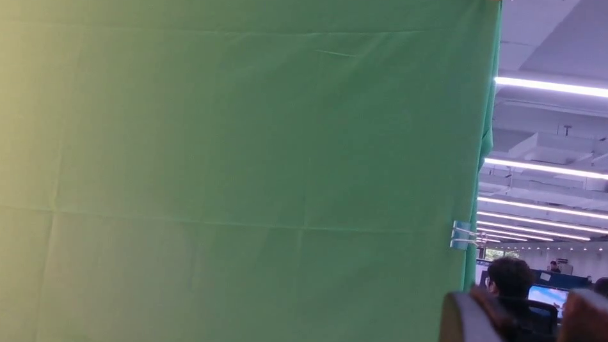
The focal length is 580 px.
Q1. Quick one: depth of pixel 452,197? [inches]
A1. 27.6

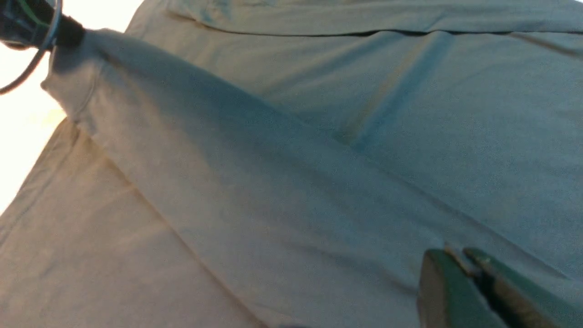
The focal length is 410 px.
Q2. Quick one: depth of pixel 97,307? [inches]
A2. 14.3

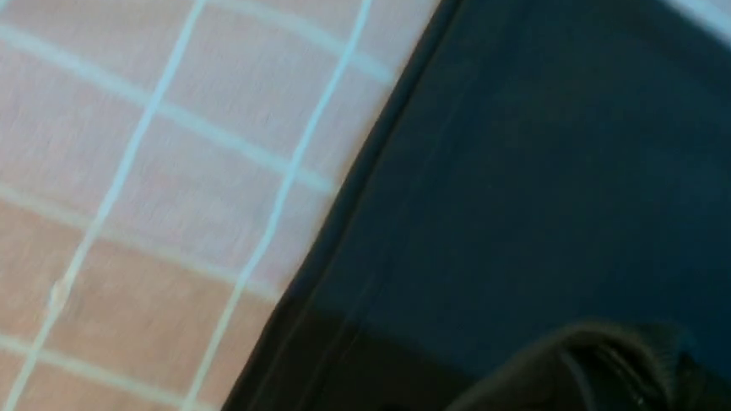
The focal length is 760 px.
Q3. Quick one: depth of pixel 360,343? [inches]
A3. 9.7

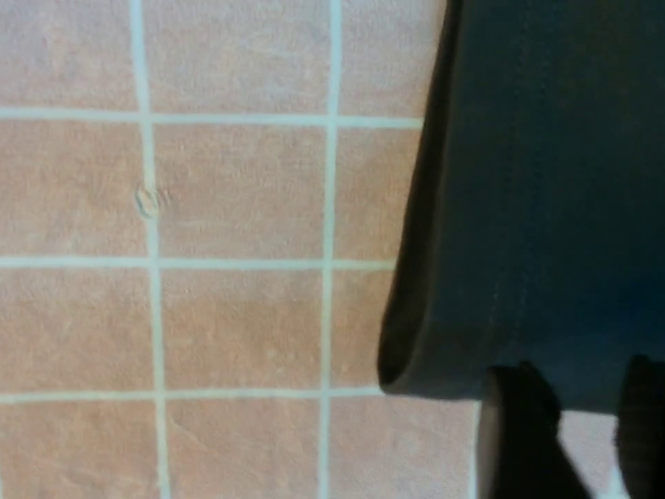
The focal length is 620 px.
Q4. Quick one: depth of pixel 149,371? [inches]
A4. 7.1

